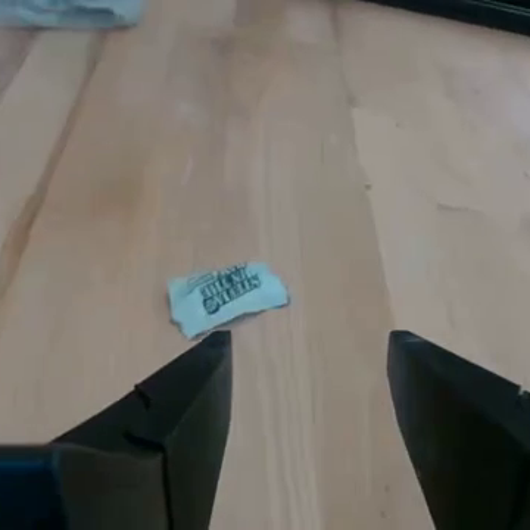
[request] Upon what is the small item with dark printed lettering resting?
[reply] It is resting on a light wooden surface.
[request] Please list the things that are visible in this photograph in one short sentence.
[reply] A small printed packet, a wooden surface, two black gripper fingers, a pale cloth-like item and part of a black object are visible.
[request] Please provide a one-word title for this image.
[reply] Packet
